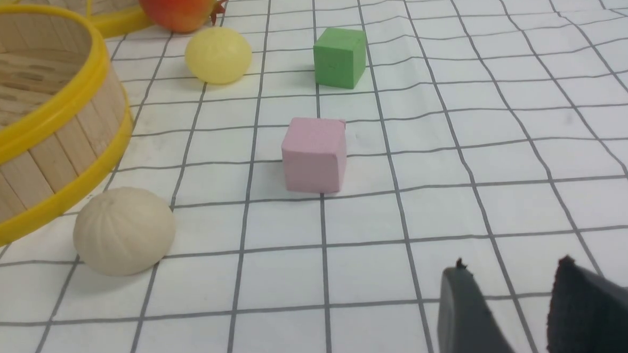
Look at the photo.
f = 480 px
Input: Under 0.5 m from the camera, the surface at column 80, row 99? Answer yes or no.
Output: yes
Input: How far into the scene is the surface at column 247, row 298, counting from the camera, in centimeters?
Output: The surface at column 247, row 298 appears at a camera distance of 25.5 cm.
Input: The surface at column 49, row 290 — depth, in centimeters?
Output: The depth of the surface at column 49, row 290 is 27.0 cm.
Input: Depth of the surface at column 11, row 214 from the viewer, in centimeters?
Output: Along the camera's viewing axis, the surface at column 11, row 214 is 29.3 cm out.
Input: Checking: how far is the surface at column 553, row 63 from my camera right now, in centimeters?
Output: The surface at column 553, row 63 is at a depth of 39.7 cm.
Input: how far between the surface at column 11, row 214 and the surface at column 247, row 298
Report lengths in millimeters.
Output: The surface at column 11, row 214 and the surface at column 247, row 298 sit about 156 mm from each other.
